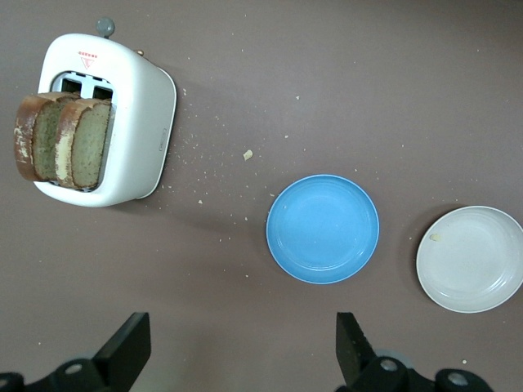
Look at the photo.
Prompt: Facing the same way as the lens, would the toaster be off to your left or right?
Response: left

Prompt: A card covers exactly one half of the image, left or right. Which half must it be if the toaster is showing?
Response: right

